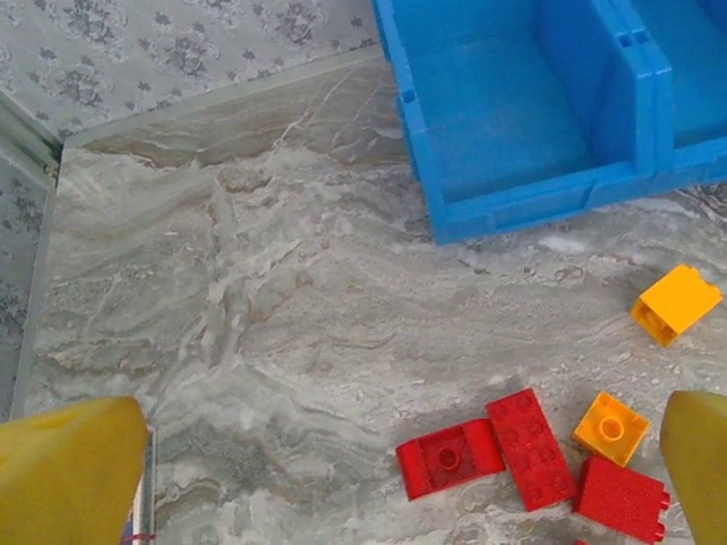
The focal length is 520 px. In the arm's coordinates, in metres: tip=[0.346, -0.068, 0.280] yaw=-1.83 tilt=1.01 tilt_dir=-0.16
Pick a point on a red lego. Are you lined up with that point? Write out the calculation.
Red lego: pixel (542, 478)
Spot straight below the gripper: (473, 512)
Gap right in the image ~ 0.042 m
Gap up in the image ~ 0.015 m
Image right, in the arm's axes = (cos(yaw), sin(yaw)) = (cos(-1.83), sin(-1.83)) = (-0.256, -0.967)
Image up, in the arm's axes = (-sin(yaw), cos(yaw)) = (0.967, -0.256)
Move = gap right * image right + gap up * image up = 0.042 * (-0.256, -0.967) + 0.015 * (0.967, -0.256) = (0.004, -0.044) m
Target = tip + move = (0.346, -0.068) + (0.004, -0.044) = (0.350, -0.112) m
Distance to move = sqrt(0.004**2 + (-0.044)**2) = 0.044 m
Lined up (within 0.02 m)? 0.044 >= 0.02, so no
